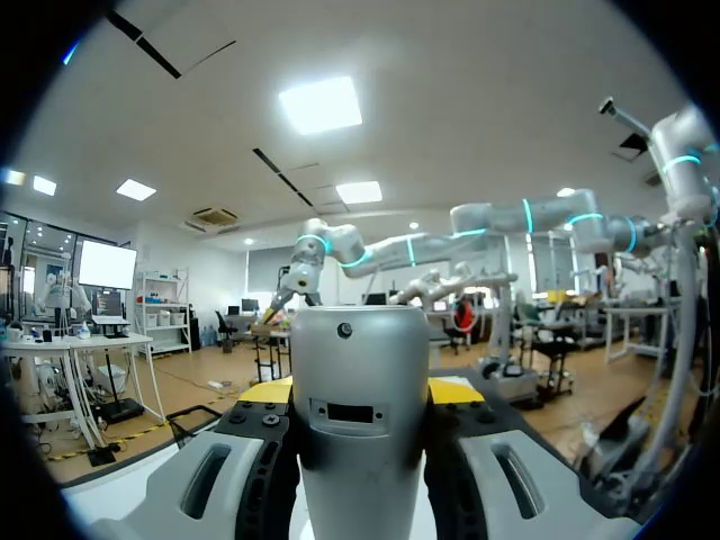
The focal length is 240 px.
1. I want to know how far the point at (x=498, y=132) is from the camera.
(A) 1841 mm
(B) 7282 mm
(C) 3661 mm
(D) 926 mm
(A)
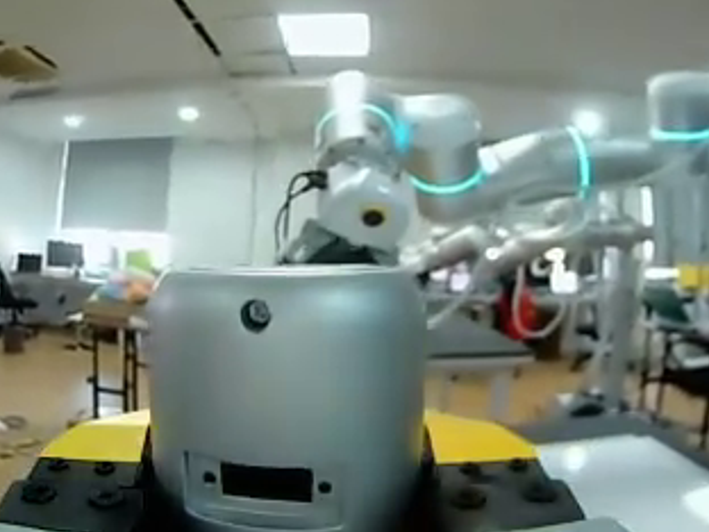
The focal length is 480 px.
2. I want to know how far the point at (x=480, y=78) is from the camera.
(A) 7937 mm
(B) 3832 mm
(B)
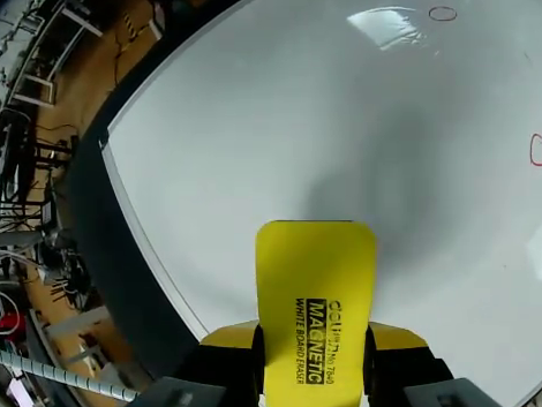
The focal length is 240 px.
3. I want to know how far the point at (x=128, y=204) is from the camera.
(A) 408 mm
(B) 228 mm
(B)
